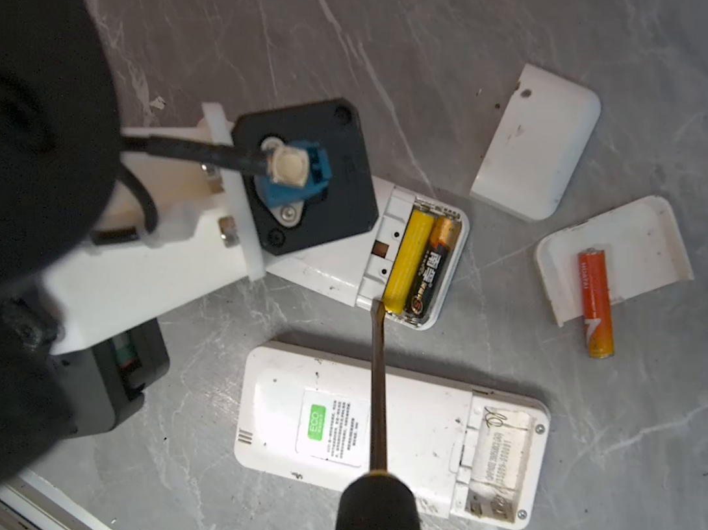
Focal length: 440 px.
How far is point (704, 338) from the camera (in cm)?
18.8
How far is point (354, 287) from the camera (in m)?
0.196
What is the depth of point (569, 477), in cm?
20.0
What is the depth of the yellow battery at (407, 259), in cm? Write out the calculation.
Real size ≈ 4.3 cm
Edge pixels: (389, 312), (424, 213)
Apparent size = √((424 − 389)² + (312 − 213)²) = 105 px
Distance = focal length × real size ÷ apparent size = 440 × 4.3 ÷ 105 = 18.0 cm
